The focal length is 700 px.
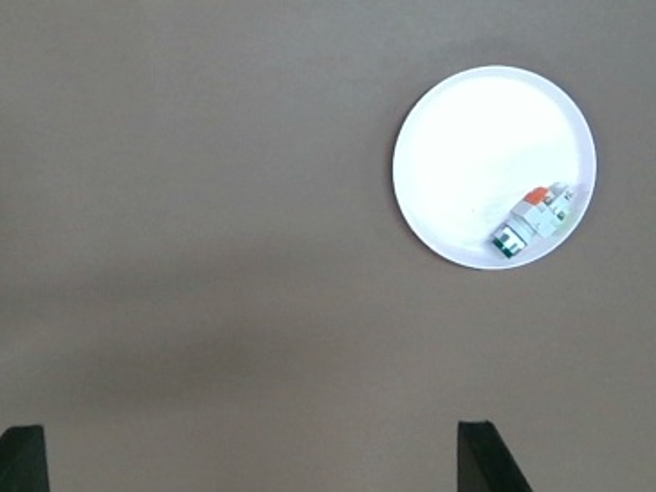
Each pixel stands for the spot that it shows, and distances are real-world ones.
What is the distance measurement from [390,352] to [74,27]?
42.3 centimetres

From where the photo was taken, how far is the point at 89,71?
0.621 meters

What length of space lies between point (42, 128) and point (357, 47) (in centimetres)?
30.1

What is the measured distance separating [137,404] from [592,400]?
43.8cm

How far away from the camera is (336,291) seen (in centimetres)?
66.7

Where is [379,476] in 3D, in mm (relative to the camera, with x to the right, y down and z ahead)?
(49, 222, 701)

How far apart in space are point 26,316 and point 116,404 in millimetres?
121

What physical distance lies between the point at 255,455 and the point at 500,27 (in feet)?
1.530

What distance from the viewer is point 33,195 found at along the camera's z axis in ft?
2.096

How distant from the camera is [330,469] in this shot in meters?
0.698

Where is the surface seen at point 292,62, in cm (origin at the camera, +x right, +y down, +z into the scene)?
(-3.2, -16.9, 62.8)

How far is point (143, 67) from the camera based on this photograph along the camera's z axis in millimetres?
622

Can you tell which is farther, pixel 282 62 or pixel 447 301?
pixel 447 301

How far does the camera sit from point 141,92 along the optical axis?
626mm

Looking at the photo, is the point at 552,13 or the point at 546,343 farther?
the point at 546,343

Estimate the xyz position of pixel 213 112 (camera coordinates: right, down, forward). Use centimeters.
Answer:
(-10.6, -12.4, 63.3)

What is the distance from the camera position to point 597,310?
26.82 inches

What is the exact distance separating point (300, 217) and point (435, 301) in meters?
0.151

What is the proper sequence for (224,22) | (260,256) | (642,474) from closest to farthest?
(224,22)
(260,256)
(642,474)

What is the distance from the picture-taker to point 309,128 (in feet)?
2.096

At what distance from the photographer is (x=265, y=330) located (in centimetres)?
67.1

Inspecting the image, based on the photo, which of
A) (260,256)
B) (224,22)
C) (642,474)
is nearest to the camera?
(224,22)
